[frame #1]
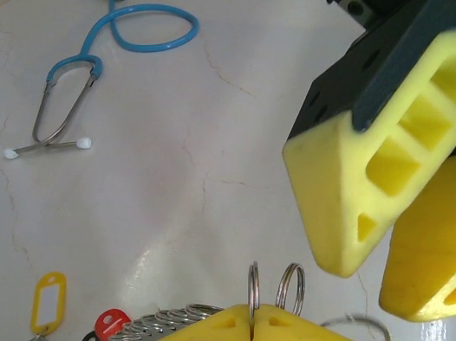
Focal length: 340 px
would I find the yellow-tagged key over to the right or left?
Left.
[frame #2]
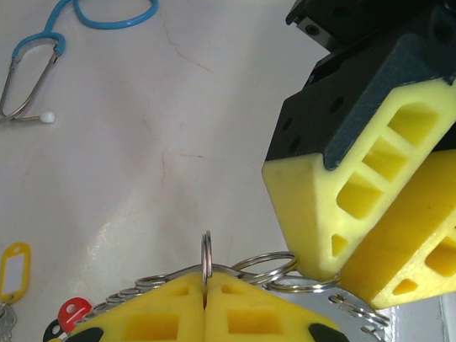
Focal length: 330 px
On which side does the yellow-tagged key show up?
Left.
